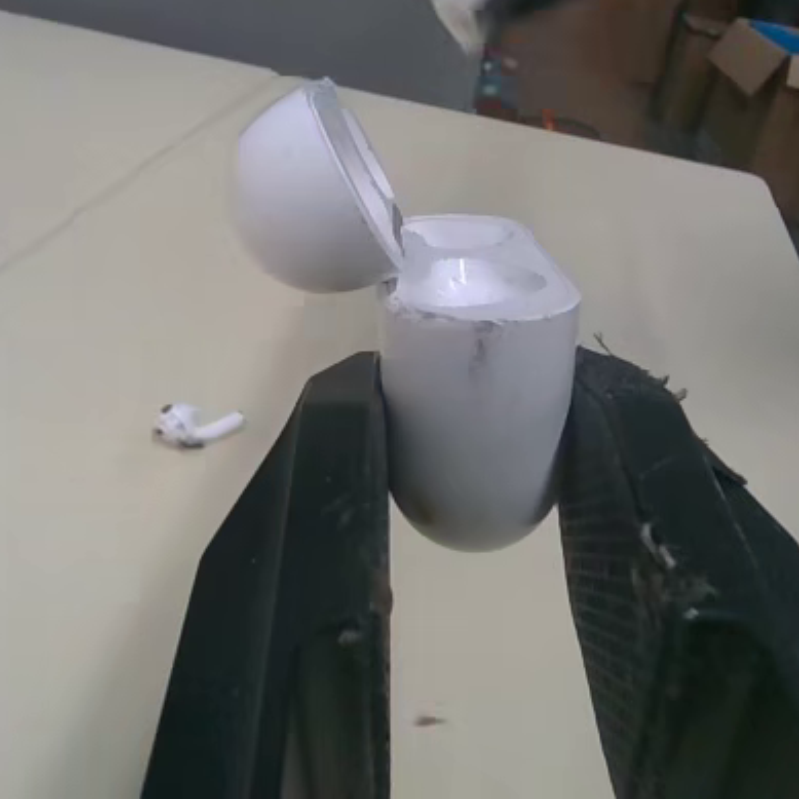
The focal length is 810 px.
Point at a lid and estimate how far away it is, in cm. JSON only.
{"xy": [317, 218], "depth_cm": 7.6}
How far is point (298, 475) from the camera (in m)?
0.070
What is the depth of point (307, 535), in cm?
6.5
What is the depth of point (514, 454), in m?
0.078
